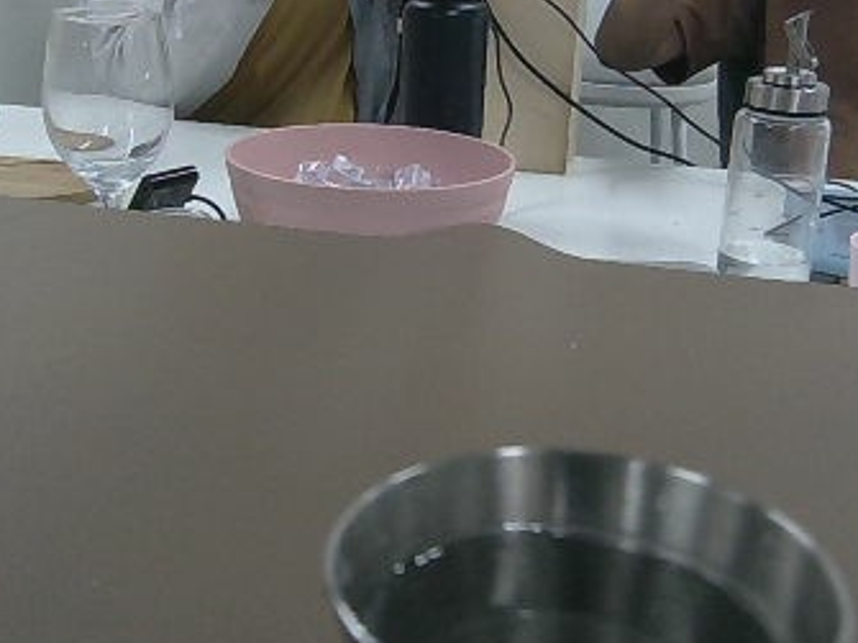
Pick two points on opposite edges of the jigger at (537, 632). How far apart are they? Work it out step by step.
True span ≈ 4.4 cm
Edges: (344, 632), (851, 632)
Span in the image = 851 - 344 = 507 px
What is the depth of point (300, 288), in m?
0.52
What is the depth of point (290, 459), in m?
0.37
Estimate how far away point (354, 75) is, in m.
1.44
